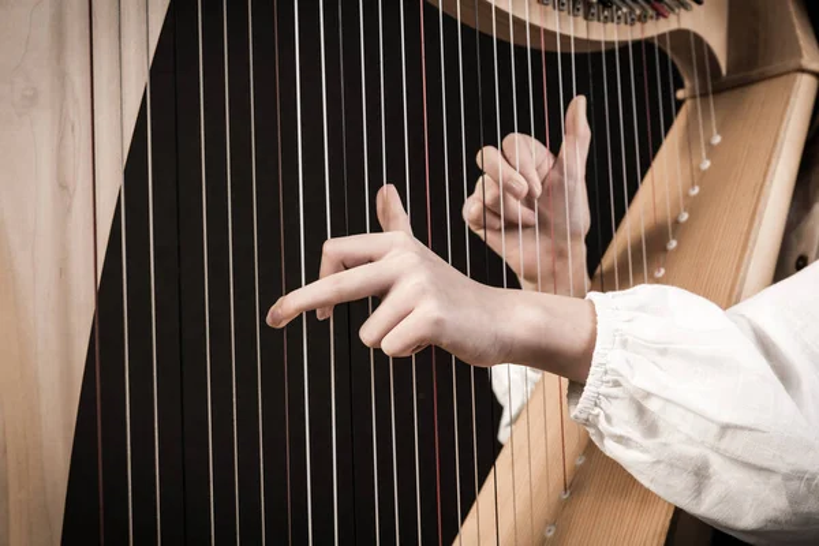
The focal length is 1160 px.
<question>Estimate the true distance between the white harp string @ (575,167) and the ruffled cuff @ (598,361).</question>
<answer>0.299 m</answer>
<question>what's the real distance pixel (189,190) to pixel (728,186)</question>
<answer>0.570 m</answer>
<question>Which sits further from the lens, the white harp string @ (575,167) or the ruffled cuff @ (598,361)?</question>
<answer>the white harp string</answer>
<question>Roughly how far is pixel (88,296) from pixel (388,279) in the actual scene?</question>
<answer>0.158 m</answer>
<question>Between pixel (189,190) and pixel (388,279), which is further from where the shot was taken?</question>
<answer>pixel (189,190)</answer>
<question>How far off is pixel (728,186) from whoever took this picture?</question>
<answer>0.980 m</answer>
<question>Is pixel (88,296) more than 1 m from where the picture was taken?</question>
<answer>no</answer>
